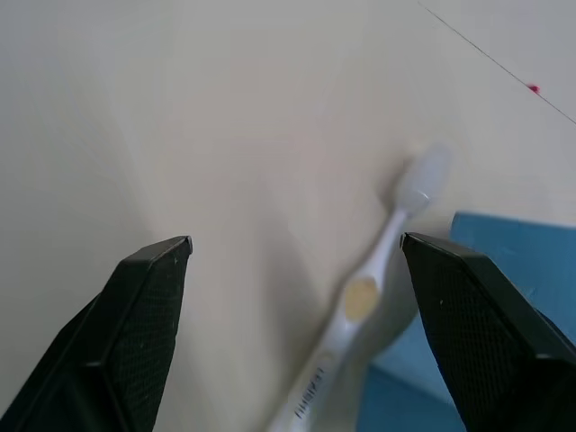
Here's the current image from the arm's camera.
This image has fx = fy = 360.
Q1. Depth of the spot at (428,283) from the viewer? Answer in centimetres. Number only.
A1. 8.5

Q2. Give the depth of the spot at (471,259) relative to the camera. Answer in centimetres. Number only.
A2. 7.2

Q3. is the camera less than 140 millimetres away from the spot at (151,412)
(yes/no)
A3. Yes

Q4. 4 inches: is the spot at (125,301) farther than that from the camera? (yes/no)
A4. No

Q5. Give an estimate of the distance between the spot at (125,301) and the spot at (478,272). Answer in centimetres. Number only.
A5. 6.7

